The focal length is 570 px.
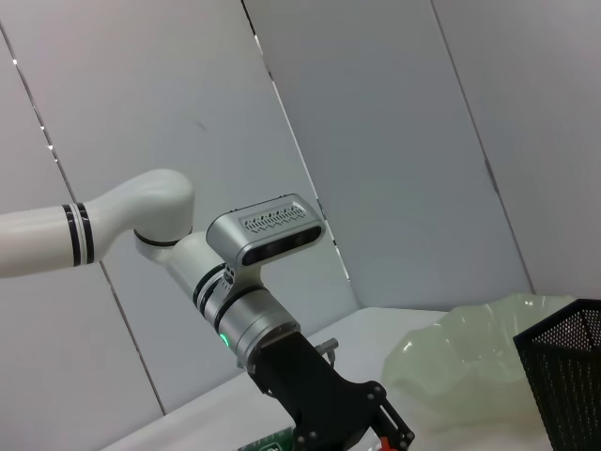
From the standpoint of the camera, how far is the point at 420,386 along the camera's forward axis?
575 mm

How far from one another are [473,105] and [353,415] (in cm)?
45.6

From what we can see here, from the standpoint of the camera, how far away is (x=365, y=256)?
1.019 meters

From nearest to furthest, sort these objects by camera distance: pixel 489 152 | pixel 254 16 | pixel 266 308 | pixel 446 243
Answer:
pixel 266 308
pixel 489 152
pixel 446 243
pixel 254 16

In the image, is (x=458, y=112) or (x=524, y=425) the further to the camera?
(x=458, y=112)

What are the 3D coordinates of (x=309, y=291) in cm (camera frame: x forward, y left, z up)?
(105.4, -0.5, -12.1)

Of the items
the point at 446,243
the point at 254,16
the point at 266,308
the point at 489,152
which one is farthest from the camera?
the point at 254,16

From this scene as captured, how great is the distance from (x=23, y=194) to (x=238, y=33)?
45.7 cm

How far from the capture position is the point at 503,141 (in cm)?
70.1

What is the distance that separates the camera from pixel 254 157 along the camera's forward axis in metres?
1.021

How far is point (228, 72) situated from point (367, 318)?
500 mm

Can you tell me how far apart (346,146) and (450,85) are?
247 millimetres

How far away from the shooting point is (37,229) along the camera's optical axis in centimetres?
49.9

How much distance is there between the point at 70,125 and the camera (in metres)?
0.882

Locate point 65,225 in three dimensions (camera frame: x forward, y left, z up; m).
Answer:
(0.508, 0.214, 0.001)

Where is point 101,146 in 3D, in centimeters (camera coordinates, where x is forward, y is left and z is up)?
(90.1, 32.3, 12.7)

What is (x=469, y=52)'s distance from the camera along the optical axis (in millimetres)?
698

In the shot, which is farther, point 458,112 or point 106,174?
point 106,174

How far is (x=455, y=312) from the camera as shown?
0.673 meters

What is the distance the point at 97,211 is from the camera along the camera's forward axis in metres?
0.523

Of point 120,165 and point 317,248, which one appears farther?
point 317,248

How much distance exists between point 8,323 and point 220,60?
0.542 m

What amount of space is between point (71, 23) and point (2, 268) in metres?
0.544
